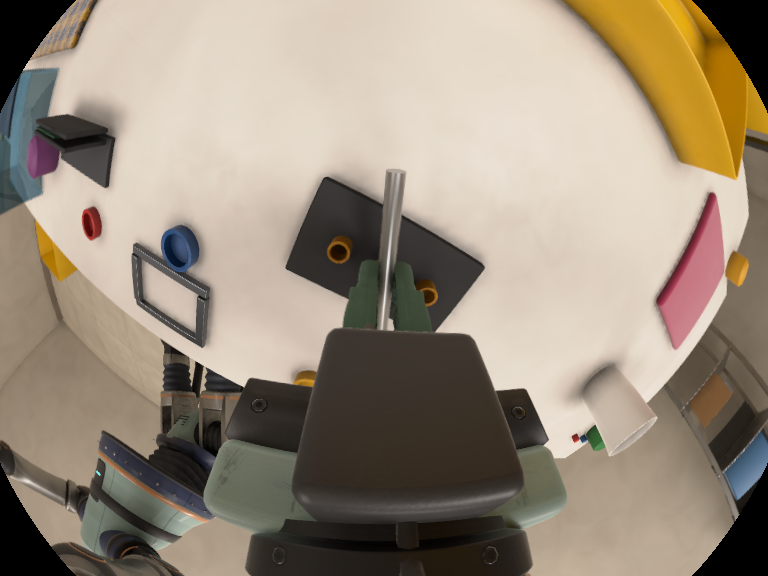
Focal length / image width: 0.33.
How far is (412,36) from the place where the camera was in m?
0.115

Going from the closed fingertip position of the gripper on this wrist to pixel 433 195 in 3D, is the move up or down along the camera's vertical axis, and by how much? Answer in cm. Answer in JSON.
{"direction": "up", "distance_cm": 5.7}

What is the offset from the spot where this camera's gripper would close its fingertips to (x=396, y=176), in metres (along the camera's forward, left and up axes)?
(-0.057, -0.005, 0.042)

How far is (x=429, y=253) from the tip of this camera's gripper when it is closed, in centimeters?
4.0

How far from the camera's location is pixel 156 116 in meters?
0.127

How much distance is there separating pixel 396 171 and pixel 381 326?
10.5 centimetres

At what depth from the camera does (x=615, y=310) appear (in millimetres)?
223

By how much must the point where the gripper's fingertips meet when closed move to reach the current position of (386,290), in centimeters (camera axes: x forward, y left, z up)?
(-1.2, -0.1, -1.2)

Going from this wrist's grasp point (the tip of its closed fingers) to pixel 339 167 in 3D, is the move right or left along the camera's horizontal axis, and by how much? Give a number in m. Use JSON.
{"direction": "left", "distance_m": 0.032}

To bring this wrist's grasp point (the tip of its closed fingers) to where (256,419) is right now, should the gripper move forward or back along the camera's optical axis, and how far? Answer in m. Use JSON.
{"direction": "back", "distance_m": 0.119}

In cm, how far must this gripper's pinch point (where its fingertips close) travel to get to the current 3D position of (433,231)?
5.3

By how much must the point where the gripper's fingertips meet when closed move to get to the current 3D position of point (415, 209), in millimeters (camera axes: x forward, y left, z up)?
(11, -22, 47)

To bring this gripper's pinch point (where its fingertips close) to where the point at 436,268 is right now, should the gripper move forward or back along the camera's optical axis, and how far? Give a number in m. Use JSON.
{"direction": "forward", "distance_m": 0.023}

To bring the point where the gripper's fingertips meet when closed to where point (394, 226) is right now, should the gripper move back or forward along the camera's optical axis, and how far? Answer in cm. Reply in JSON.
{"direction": "back", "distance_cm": 3.9}

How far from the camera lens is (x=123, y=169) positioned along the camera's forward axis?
145mm

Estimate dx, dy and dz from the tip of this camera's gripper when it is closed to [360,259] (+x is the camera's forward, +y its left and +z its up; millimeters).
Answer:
(20, 18, 11)

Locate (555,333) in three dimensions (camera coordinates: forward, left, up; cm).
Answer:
(23.7, -19.2, -5.1)

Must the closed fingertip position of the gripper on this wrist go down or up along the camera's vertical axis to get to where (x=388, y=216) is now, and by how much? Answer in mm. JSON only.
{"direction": "up", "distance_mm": 26}
